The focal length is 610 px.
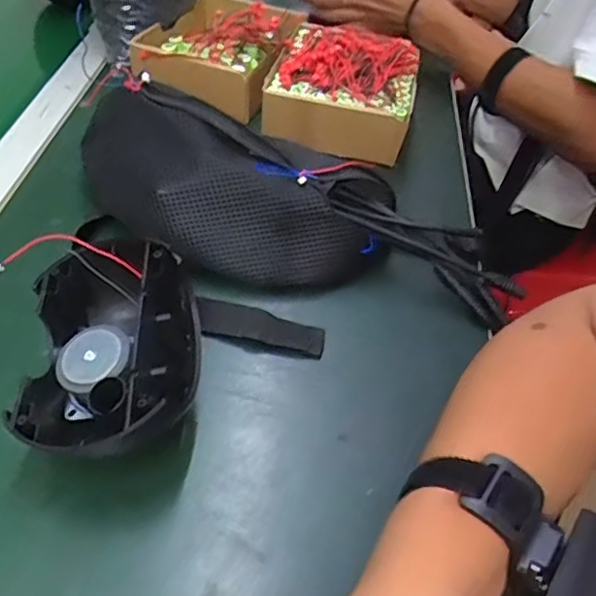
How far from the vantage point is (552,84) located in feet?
2.034

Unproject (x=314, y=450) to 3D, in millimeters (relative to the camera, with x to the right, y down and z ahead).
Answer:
(10, 95, 379)

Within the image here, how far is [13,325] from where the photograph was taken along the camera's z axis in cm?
39.9

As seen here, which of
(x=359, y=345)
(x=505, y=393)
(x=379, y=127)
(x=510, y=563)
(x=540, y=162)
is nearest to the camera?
(x=510, y=563)

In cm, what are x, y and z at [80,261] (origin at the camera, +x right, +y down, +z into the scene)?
(-13.5, -2.3, 37.8)

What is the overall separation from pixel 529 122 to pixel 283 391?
414 millimetres

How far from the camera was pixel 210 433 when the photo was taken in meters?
0.380

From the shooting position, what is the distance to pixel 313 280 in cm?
46.6

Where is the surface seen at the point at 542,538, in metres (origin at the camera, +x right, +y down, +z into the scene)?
(0.117, 0.115, 0.292)

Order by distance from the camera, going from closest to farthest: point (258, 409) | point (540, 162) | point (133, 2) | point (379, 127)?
point (258, 409), point (379, 127), point (133, 2), point (540, 162)

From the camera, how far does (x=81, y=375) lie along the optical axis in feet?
1.129

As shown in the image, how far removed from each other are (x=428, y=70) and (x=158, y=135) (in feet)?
1.206

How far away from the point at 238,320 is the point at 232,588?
0.582ft

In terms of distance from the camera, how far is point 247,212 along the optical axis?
0.459 metres

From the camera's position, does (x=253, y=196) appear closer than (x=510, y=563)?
No

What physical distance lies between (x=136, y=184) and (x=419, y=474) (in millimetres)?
302

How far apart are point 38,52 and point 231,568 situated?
726mm

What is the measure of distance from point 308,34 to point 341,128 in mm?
127

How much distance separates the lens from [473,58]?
684 millimetres

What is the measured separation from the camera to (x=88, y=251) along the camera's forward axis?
377 millimetres

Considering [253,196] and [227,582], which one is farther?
[253,196]

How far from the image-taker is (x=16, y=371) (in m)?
0.376

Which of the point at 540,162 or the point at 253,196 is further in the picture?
the point at 540,162
